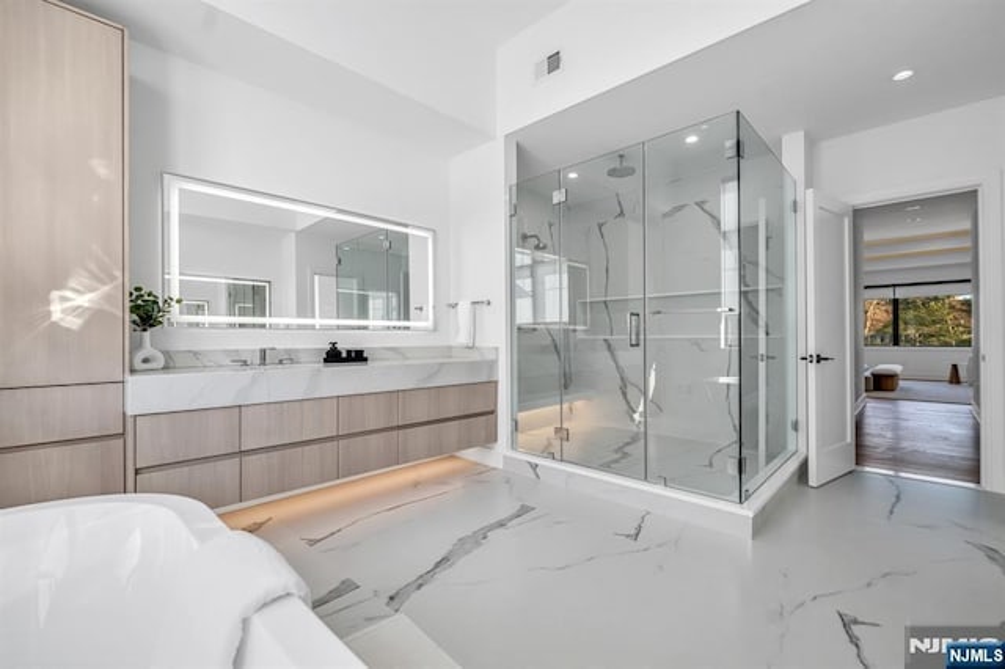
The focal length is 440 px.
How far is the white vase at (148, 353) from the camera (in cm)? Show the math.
Endpoints: (147, 331), (147, 371)
True span ≈ 20.6 cm
Apparent span = 371 - 331 = 40 px
Depth = focal length × true span / apparent span = 440 × 20.6 / 40 = 226.6 cm
